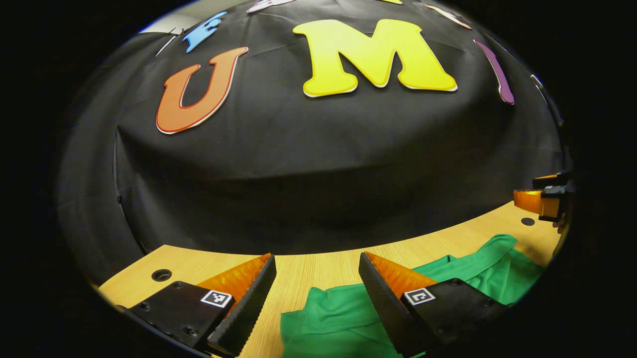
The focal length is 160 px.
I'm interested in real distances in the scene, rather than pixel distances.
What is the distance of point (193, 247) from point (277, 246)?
30.2cm

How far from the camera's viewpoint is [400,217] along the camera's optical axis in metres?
0.302

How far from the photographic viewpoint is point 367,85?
10.04 inches

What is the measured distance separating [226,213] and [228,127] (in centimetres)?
21.3

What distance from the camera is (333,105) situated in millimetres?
264

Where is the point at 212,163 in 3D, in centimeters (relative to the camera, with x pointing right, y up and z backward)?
(-21.8, 4.3, -27.8)

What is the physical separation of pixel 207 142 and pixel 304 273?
13.67 inches

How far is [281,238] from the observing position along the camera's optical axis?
0.320 m

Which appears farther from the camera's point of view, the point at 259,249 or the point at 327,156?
the point at 259,249

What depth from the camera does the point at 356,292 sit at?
0.559ft

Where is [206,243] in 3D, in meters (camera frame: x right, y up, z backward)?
(-0.313, -0.197, -0.336)

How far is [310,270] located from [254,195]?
0.193m

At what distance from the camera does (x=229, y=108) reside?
0.872 ft

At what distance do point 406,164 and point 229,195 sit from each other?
0.362 m

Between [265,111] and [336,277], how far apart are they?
35.8 centimetres

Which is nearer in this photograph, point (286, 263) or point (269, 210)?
point (286, 263)

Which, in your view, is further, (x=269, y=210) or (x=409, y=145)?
(x=269, y=210)

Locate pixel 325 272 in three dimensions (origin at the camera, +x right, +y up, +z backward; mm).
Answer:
(12, -173, -227)

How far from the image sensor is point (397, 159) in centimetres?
26.7

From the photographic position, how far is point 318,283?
0.666ft

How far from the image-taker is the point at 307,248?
1.055ft
